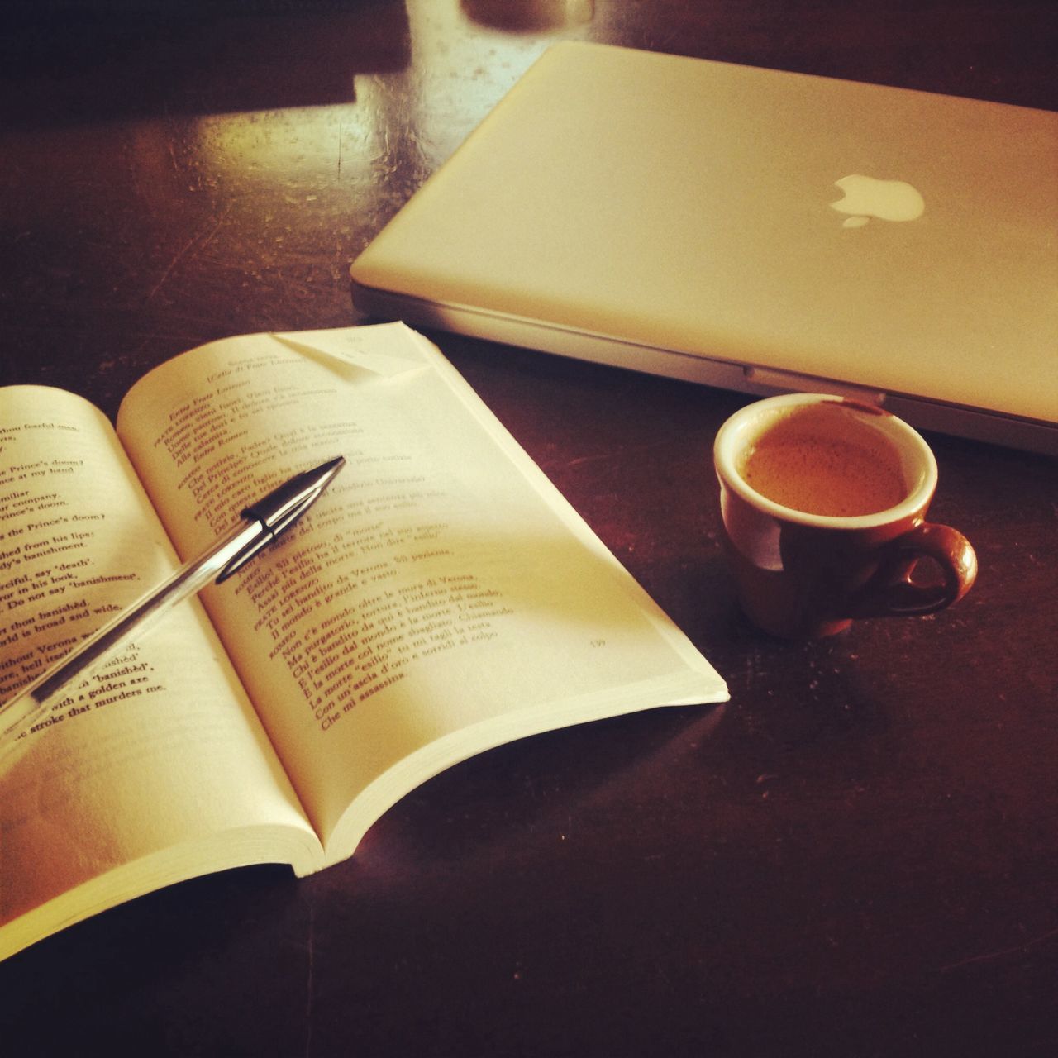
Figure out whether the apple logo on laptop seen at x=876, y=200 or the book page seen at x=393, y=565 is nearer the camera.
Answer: The book page
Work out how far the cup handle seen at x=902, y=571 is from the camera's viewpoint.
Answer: 41.0 cm
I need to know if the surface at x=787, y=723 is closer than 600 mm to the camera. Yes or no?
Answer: Yes
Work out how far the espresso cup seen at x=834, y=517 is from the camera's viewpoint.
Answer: 41.7 cm
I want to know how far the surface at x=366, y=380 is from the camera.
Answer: 51.4 cm
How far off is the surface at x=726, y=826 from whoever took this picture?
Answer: 40.5 cm
